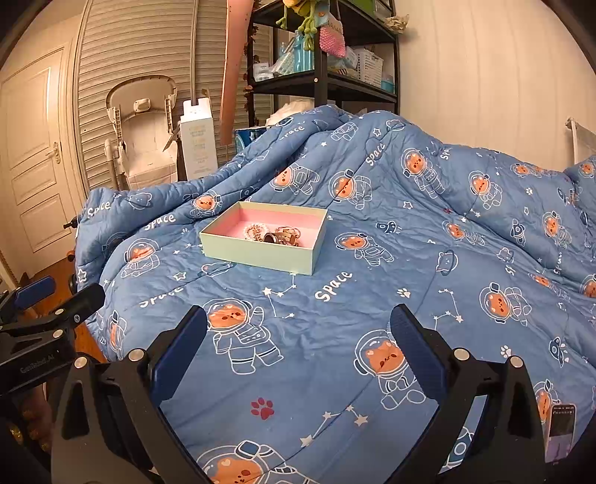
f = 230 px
depth reading for pixel (203, 63): 120 cm
depth to pixel (367, 277): 34 cm
pixel (273, 266) depth estimate: 36 cm
